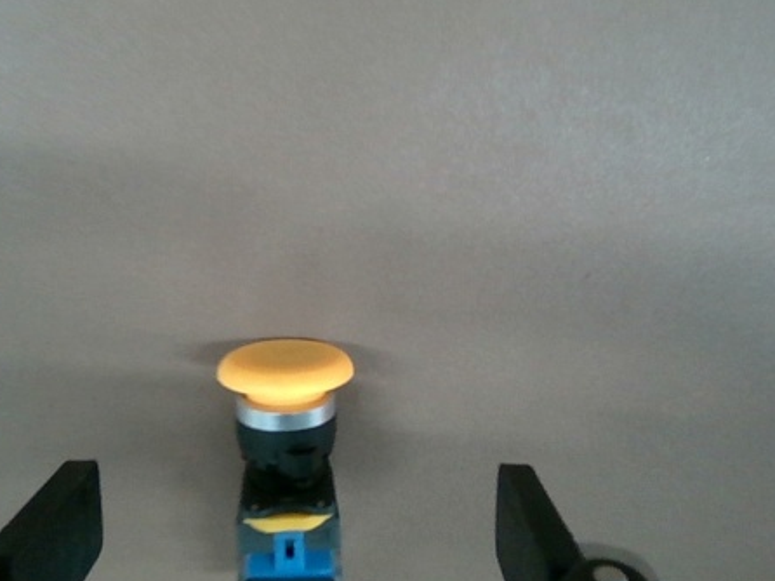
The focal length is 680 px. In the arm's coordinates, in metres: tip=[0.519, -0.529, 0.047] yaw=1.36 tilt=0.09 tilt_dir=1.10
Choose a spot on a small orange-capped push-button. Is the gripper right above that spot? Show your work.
Small orange-capped push-button: pixel (284, 374)
Spot straight below the gripper: (296, 467)
Gap right in the picture ~ -0.003 m
Gap up in the picture ~ 0.026 m
Picture right, in the arm's axes = (cos(yaw), sin(yaw)) = (cos(1.36), sin(1.36)) = (0.209, 0.978)
Picture up, in the arm's axes = (-sin(yaw), cos(yaw)) = (-0.978, 0.209)
Move = gap right * picture right + gap up * picture up = -0.003 * (0.209, 0.978) + 0.026 * (-0.978, 0.209) = (-0.026, 0.002) m
New position = tip + move = (0.519, -0.529) + (-0.026, 0.002) = (0.493, -0.527) m
Distance to move = sqrt((-0.026)**2 + 0.002**2) = 0.026 m
Lined up (within 0.02 m)? 0.026 >= 0.02, so no
